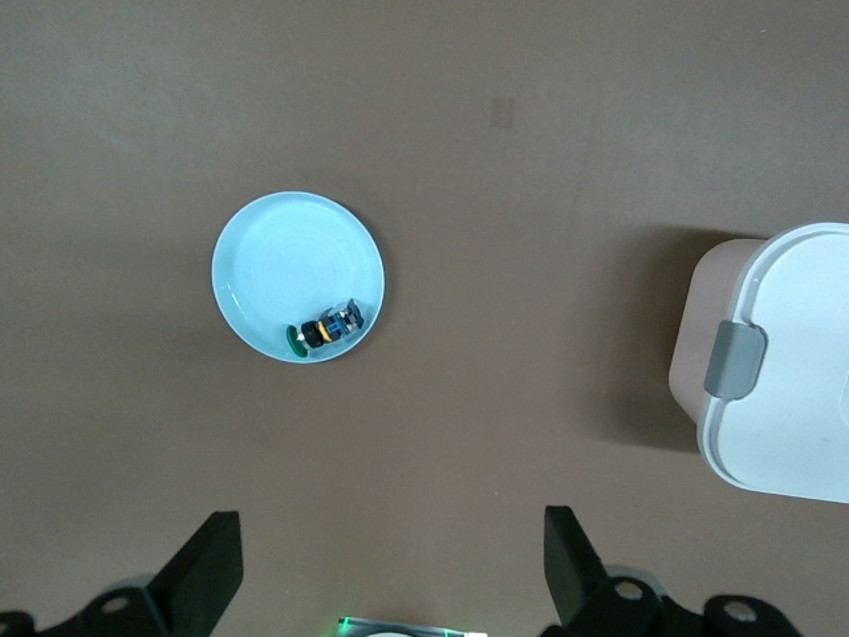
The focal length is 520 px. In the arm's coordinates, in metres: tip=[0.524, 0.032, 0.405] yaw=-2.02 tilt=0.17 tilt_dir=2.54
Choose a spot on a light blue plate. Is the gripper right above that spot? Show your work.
Light blue plate: pixel (293, 255)
Where the gripper would land: (429, 283)
Error right in the image ~ -0.146 m
Error up in the image ~ 0.034 m
Image right, in the arm's axes = (cos(yaw), sin(yaw)) = (cos(-2.02), sin(-2.02)) = (-0.434, -0.901)
Image up, in the arm's axes = (-sin(yaw), cos(yaw)) = (0.901, -0.434)
Move = error right * image right + error up * image up = -0.146 * (-0.434, -0.901) + 0.034 * (0.901, -0.434) = (0.094, 0.117) m
Goal = tip + move = (0.524, 0.032) + (0.094, 0.117) = (0.618, 0.149) m
Length of the move = sqrt(0.094**2 + 0.117**2) = 0.150 m
Lined up (within 0.02 m)? 0.150 >= 0.02, so no
